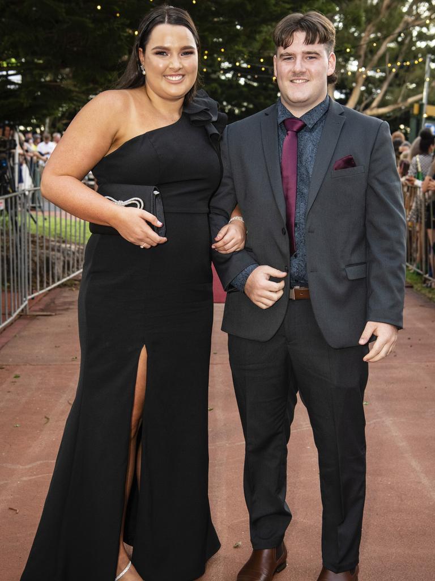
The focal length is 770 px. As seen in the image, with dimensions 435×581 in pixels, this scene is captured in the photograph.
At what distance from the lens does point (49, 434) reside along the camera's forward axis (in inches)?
201

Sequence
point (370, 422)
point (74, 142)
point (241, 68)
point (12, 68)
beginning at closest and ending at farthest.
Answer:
point (74, 142) < point (370, 422) < point (12, 68) < point (241, 68)

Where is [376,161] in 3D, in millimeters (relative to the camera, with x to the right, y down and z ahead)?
(609, -490, 2936)

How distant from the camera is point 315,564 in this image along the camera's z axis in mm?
3432

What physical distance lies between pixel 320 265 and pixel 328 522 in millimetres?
1060

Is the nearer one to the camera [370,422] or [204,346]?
[204,346]

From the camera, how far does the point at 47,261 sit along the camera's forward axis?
35.8 feet

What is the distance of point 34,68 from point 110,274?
6.97 m

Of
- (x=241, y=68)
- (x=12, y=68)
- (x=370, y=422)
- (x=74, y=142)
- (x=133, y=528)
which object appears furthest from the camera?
(x=241, y=68)

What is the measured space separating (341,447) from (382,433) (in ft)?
6.91

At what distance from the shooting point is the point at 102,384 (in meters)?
3.08

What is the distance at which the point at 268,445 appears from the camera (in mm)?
3266

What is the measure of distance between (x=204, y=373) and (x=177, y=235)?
63 centimetres

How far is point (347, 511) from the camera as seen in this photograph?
3125 mm

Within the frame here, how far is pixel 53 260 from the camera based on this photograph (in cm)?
1085

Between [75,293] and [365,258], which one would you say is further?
[75,293]

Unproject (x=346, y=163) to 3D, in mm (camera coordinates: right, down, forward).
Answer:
(496, -487, 2945)

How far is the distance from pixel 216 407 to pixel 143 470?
8.23 ft

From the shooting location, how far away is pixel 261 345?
314 centimetres

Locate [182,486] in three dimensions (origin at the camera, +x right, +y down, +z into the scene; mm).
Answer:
(-150, 829, 3258)

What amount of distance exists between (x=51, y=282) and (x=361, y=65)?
2878 cm

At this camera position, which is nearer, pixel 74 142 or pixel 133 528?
pixel 74 142

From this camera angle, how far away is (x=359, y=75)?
3541cm
